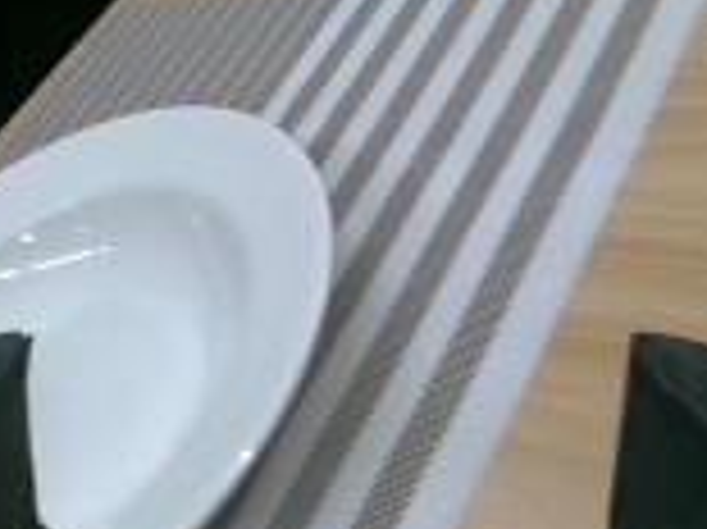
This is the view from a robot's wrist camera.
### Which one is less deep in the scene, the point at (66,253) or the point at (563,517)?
That would be the point at (563,517).

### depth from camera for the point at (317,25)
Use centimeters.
I'd estimate 41.2 cm.

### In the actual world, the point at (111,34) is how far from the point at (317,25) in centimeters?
13.7 cm

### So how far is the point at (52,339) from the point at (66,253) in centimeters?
It comes to 3.1 cm.

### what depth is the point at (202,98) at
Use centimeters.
Estimated at 40.9 cm.

